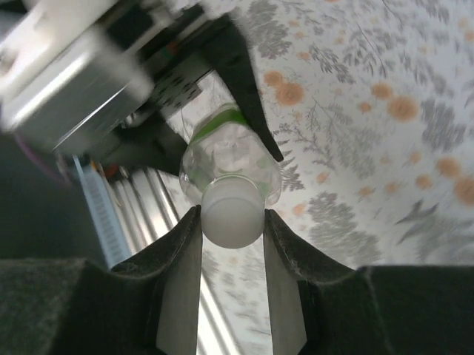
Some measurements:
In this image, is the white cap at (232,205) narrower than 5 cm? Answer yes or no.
yes
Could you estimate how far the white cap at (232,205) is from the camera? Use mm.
The white cap at (232,205) sits 136 mm from the camera.
